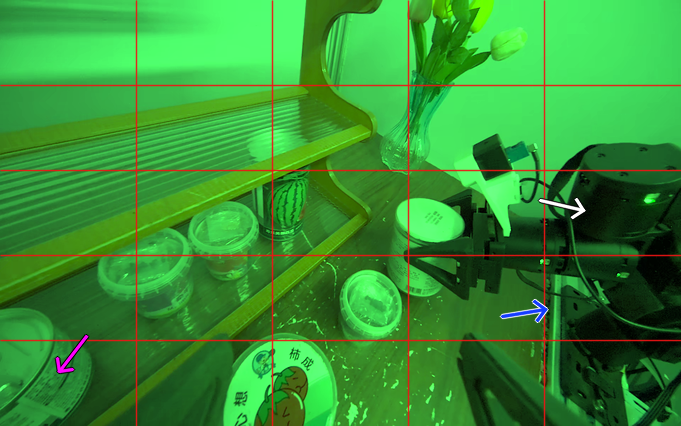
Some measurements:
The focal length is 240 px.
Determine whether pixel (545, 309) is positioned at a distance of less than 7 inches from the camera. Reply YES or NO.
NO
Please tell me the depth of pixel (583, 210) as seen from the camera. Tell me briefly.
8 inches or so.
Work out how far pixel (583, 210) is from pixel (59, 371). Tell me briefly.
Around 17 inches.
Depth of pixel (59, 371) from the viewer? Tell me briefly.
Looks like 7 inches.
